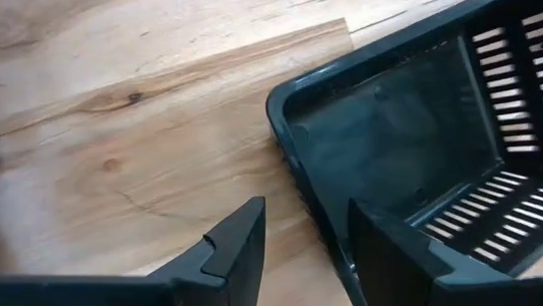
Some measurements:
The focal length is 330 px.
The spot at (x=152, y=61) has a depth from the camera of 13.9 centimeters.
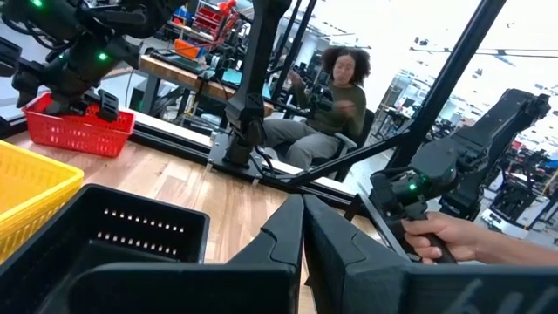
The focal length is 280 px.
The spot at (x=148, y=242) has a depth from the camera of 29.7 centimeters.
